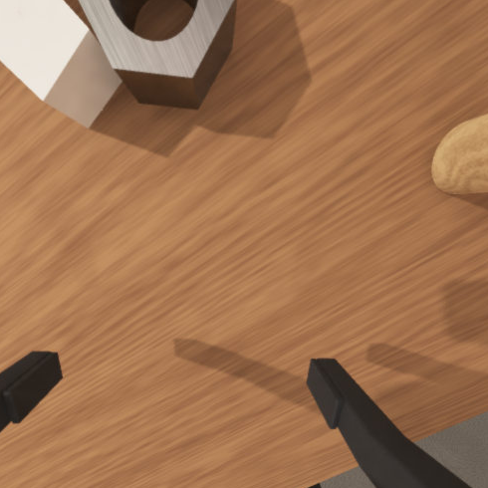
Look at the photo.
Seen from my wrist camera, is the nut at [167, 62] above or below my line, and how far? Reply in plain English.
Approximately 9.5 cm up.
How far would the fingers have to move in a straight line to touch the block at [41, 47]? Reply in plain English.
The gap is 10.4 cm.
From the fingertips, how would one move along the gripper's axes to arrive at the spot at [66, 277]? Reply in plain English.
I'd say 6.0 cm to the left, 2.5 cm up and 3.0 cm forward.
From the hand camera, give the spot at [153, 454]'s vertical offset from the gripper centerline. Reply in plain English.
You need 10.0 cm down.
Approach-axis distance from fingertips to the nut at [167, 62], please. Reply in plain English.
0.8 cm in the pointing direction.
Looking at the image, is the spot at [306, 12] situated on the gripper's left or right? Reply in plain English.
Right.
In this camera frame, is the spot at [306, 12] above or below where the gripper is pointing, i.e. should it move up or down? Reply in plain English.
Up, as the camera sees it.
